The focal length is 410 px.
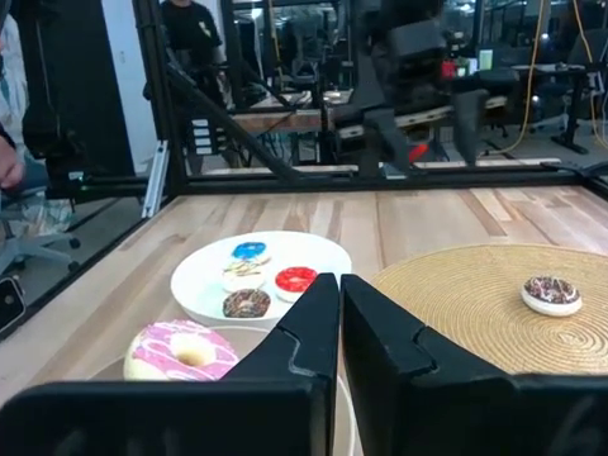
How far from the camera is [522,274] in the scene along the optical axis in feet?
1.456

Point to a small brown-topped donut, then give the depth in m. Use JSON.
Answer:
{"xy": [552, 294], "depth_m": 0.374}

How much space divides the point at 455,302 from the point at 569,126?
4.366 m

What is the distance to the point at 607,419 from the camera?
0.034m

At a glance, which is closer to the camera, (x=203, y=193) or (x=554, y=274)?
(x=554, y=274)

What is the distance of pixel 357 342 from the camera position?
0.271ft

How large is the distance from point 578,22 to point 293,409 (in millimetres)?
4782

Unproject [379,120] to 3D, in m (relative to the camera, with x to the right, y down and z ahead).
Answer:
(0.073, -0.104, 0.400)

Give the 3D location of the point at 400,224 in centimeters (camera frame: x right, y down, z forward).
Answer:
(14.1, -0.5, 60.0)

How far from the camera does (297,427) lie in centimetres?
3.3

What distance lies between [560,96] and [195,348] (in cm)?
454.2

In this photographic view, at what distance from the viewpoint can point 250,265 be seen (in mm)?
466

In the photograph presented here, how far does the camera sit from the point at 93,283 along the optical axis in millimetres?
496

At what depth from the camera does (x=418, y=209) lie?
2.135ft

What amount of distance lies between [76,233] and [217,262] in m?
2.640

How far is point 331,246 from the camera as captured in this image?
0.488 meters

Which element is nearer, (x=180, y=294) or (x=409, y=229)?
(x=180, y=294)

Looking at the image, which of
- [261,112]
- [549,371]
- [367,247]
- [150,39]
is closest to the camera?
[549,371]
